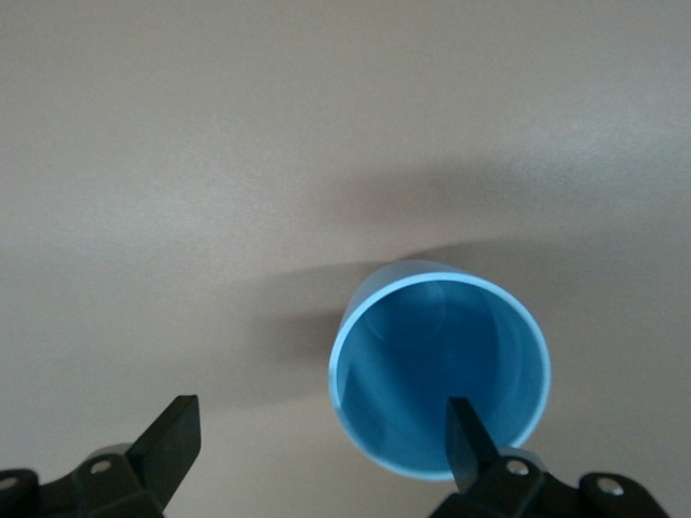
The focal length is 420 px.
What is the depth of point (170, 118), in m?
0.23
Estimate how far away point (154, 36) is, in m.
0.22
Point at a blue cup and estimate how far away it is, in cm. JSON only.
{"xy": [430, 334], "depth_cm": 24.0}
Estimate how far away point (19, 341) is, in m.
0.25
